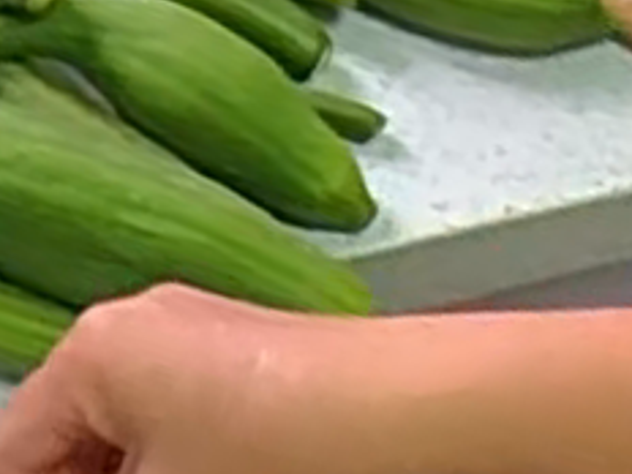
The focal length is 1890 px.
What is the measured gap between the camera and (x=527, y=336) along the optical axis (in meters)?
0.438

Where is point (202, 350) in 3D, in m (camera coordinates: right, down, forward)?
(-0.027, 0.027, 0.458)

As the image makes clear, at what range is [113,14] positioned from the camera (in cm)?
68.1

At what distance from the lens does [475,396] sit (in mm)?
432

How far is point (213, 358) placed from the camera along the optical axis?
0.456m

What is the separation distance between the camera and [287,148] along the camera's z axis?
0.669 meters

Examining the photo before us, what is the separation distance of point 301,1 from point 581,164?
0.413ft

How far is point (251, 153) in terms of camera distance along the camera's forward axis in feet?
2.189

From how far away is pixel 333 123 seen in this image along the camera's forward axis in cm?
70.7

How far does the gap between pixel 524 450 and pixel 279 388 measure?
59 millimetres

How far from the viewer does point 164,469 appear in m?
0.455

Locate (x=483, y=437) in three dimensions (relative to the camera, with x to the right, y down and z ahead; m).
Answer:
(0.038, 0.045, 0.432)

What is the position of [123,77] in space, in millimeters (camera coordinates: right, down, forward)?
(-69, -57, 671)

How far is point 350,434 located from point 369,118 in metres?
0.285

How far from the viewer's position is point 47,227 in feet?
1.995

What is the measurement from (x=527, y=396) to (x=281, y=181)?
25.5cm
